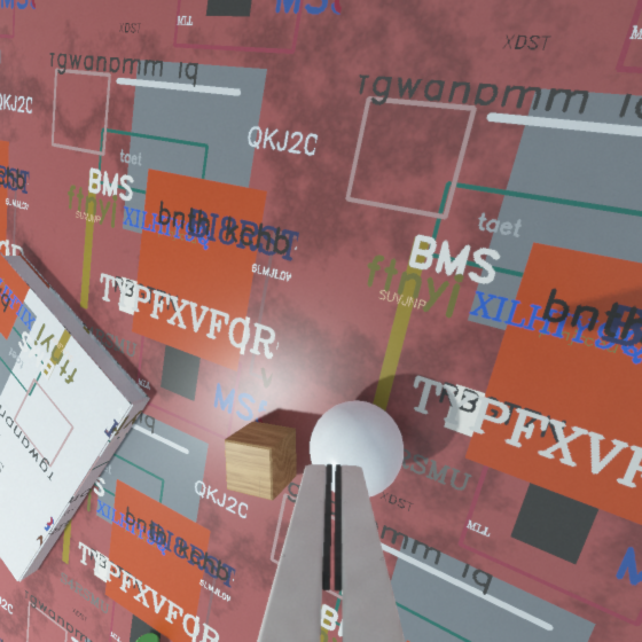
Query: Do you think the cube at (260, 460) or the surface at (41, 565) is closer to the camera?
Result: cube at (260, 460)
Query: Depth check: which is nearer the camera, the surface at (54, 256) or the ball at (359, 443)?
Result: ball at (359, 443)
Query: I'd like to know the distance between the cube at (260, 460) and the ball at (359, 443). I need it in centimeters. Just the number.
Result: 5.6
